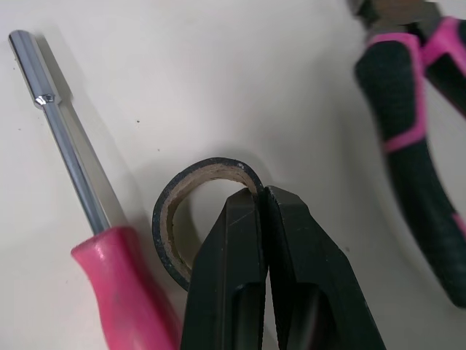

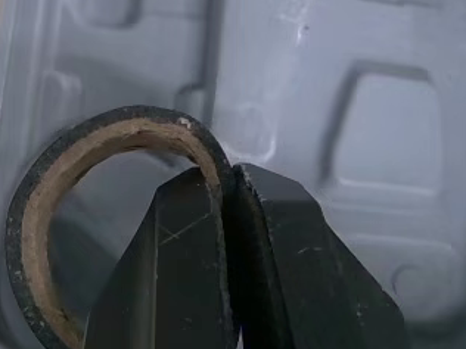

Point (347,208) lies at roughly 12.8 cm from the camera.
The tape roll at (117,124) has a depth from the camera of 10.3 cm.
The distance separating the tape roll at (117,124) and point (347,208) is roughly 5.4 cm.
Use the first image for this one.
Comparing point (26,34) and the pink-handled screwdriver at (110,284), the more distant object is point (26,34).
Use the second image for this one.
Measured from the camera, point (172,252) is 7.0 cm away.
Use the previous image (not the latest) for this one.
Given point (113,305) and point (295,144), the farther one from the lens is point (295,144).
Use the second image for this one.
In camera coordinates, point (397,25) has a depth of 13.5 cm.
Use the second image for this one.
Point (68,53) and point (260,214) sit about 6.1 cm from each other.
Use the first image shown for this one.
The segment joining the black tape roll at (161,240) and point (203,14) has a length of 9.7 cm.
